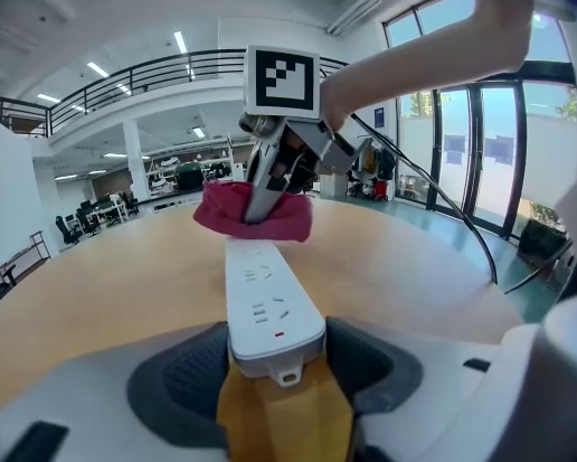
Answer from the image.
> Tell me: the spot at pixel (257,359) or the cloth at (291,220), which is nearer the camera?
The spot at pixel (257,359)
> How long would a straight line from the spot at pixel (157,286) to the cloth at (291,220) be?
Approx. 7.4 inches
> Give me the range from the camera to the spot at pixel (360,264).
Approx. 7.9 inches
